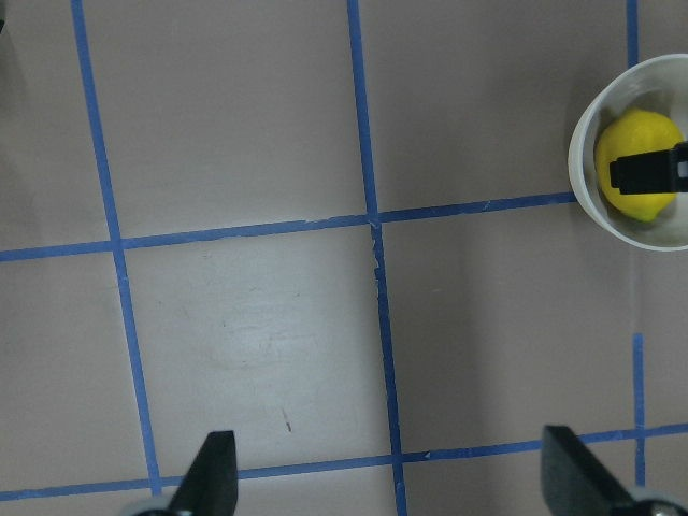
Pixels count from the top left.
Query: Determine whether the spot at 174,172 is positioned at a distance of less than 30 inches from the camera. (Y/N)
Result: Y
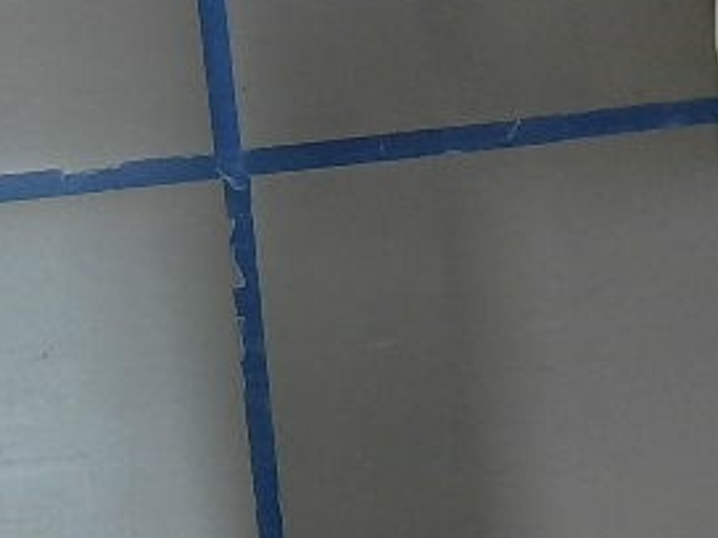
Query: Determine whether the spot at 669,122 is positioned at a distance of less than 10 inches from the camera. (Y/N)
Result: N
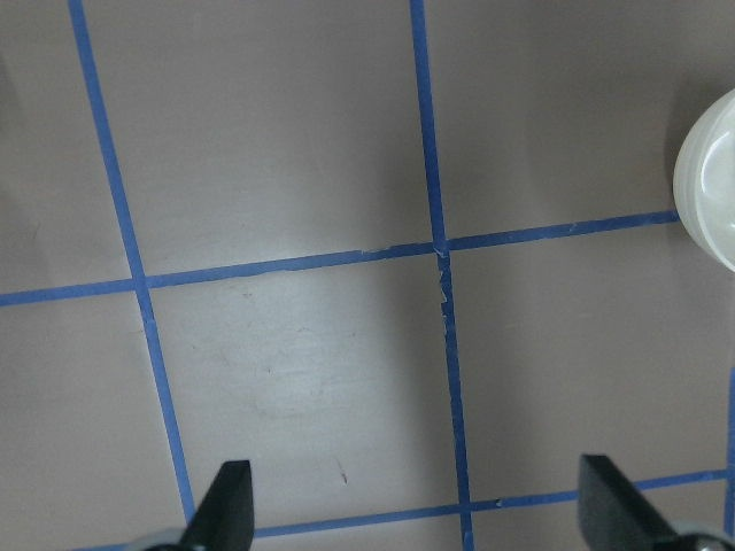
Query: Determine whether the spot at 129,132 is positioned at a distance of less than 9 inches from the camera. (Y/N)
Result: N
